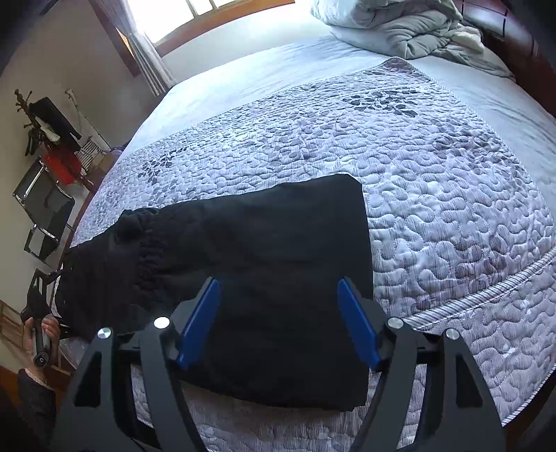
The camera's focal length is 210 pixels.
[request] From the camera, how far is the black pants located at (250, 278), in mm?
[reply] 193 mm
[request] What's the camera's distance to pixel (319, 109), in mm?
[reply] 422 mm
[request] Which sits closer to the camera, pixel (167, 67) or the quilted bedspread located at (434, 209), in this frame?
[reply] the quilted bedspread located at (434, 209)
[request] What's nearer the camera in this picture, pixel (459, 243) or pixel (291, 137)?
[reply] pixel (459, 243)
[request] Compare pixel (285, 388) with pixel (418, 75): which one is closer to the camera?
[reply] pixel (285, 388)
[request] How far away from the viewer does pixel (430, 144) sit, in mm?
[reply] 258 mm
[request] How far do you reckon the black pants located at (250, 278) is from the quilted bedspread located at (434, 209), in mm?
[reply] 223 mm
[request] Distance between pixel (430, 144) and pixel (319, 109) please
(Unit: mm)
[reply] 260 mm
